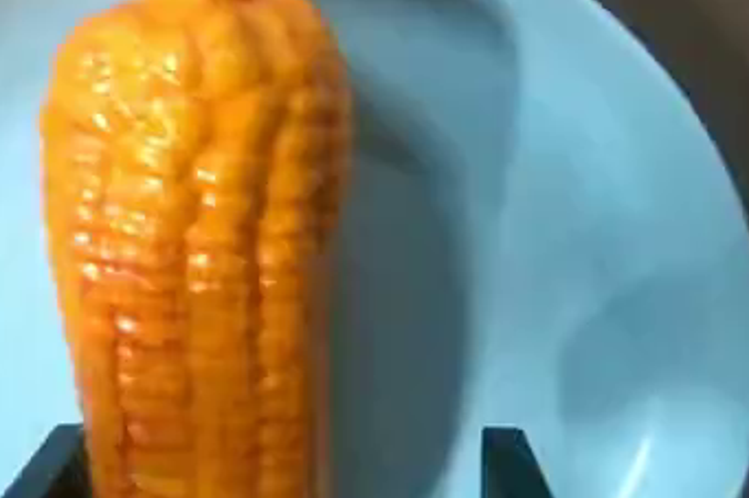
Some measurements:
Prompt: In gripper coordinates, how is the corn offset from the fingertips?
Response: The fingertips need to go 10 mm to the left, 41 mm up and 37 mm back.

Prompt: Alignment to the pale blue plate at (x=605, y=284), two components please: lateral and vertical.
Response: Shift it 59 mm to the right and 28 mm up.

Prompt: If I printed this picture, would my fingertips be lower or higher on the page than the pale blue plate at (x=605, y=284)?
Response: The fingertips are lower in the picture.

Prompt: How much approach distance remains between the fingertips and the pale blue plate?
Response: 12 mm.

